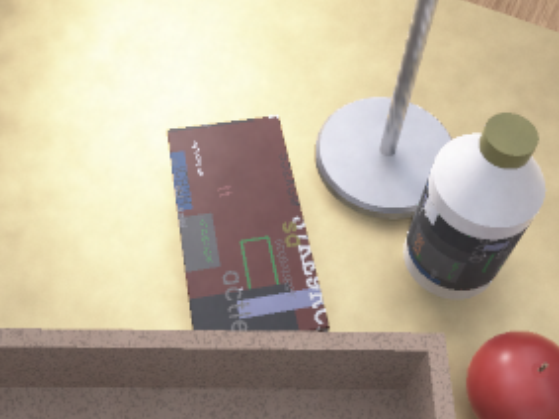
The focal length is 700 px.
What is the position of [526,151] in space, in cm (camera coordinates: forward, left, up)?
(37.7, -13.4, 3.2)

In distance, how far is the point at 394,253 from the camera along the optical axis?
19.99 inches

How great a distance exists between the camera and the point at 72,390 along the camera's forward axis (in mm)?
448

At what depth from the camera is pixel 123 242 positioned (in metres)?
0.507

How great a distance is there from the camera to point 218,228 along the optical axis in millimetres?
473

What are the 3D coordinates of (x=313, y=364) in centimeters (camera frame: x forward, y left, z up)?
(41.2, -2.0, -9.0)

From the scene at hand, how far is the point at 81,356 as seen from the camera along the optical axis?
40.1 centimetres

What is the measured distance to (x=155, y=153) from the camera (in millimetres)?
548

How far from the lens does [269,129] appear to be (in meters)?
0.517

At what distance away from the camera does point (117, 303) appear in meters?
0.482
